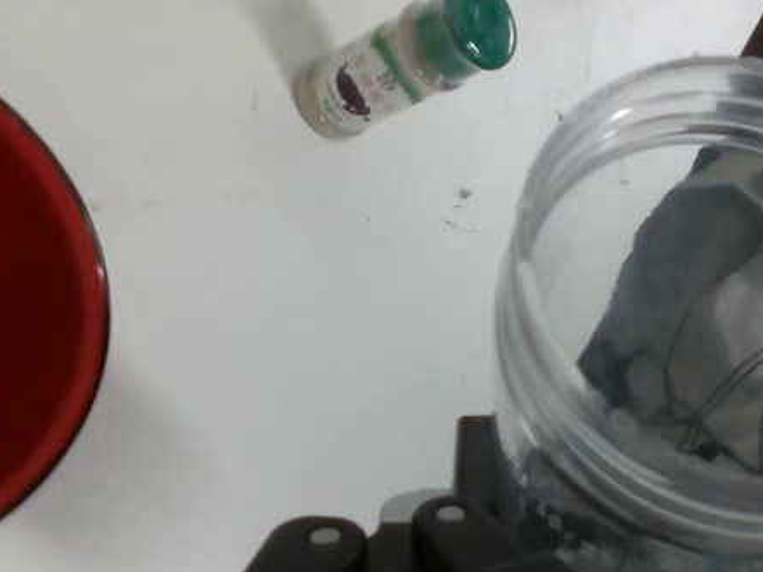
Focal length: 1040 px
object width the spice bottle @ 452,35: 3.3 centimetres
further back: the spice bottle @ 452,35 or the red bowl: The spice bottle
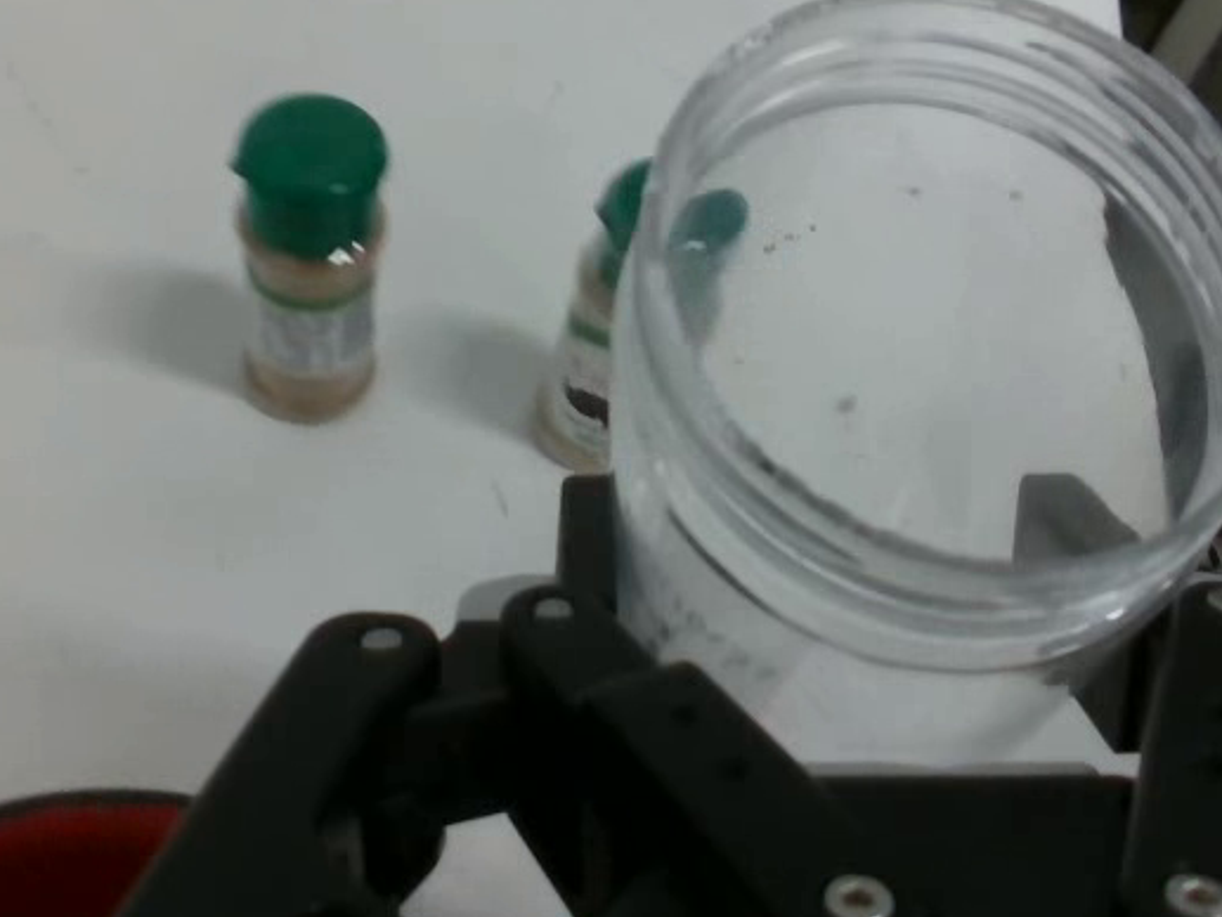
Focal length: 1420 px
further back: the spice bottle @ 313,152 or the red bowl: The spice bottle
